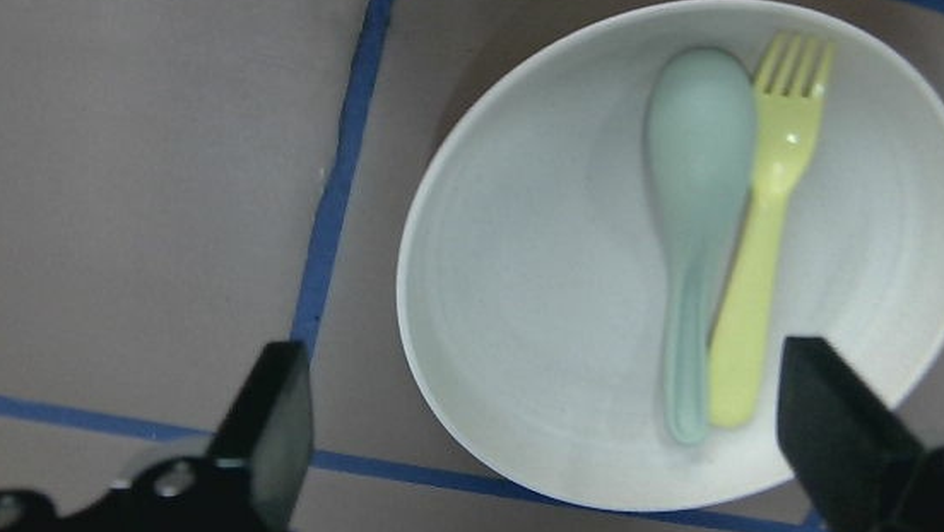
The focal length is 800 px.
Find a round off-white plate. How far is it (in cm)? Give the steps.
Position in the image: (531, 277)
Opposite edges: (441, 420), (925, 82)
Span in the image = sqrt((925 - 441)**2 + (420 - 82)**2) = 590 px
Physical span ~ 19.3 cm
Distance = focal length * physical span / span in the image = 800 * 19.3 / 590 = 26.2 cm
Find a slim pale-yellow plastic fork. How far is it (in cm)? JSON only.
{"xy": [792, 72], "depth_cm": 25.4}
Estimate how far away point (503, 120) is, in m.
0.26
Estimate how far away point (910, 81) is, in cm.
24.8
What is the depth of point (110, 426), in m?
0.31
